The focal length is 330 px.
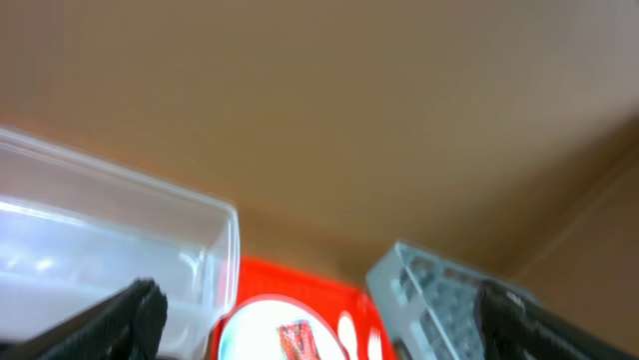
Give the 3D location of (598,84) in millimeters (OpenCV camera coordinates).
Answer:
(618, -214, 711)

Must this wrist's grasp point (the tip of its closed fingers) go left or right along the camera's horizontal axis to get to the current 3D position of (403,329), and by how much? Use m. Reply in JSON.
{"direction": "right", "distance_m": 0.144}

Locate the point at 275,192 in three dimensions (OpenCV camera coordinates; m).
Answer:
(-0.098, 0.025, 0.705)

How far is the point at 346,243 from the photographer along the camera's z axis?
766 mm

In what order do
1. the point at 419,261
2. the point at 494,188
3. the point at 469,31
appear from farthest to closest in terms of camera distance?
the point at 494,188 → the point at 419,261 → the point at 469,31

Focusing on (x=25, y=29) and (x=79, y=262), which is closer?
(x=79, y=262)

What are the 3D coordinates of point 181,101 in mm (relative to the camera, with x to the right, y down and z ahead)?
(-246, -140, 570)

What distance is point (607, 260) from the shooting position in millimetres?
827

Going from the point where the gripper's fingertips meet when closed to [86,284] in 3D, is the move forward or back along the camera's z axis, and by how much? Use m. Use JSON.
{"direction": "forward", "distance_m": 0.276}

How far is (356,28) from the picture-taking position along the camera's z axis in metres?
0.559

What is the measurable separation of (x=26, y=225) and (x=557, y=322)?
1.707 ft

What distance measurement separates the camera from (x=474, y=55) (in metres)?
0.624

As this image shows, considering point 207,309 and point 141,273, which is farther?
point 141,273

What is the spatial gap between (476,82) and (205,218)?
57.9cm

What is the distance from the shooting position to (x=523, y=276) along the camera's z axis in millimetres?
982

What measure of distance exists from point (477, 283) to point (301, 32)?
0.691 metres

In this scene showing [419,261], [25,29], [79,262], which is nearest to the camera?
[79,262]

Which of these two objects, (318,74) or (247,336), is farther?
(318,74)

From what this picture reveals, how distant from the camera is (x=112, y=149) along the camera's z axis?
0.591m

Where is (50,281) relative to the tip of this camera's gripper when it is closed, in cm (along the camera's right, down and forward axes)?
(-29.7, 7.7, 25.9)

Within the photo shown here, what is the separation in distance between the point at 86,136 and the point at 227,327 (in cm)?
43.3

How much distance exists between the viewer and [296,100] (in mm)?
607

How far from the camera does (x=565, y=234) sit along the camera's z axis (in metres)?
0.923

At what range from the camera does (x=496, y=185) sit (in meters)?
0.818

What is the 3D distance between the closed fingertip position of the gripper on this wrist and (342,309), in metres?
0.496

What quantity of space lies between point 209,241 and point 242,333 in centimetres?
14.3

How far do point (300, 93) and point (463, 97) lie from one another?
34.2 centimetres
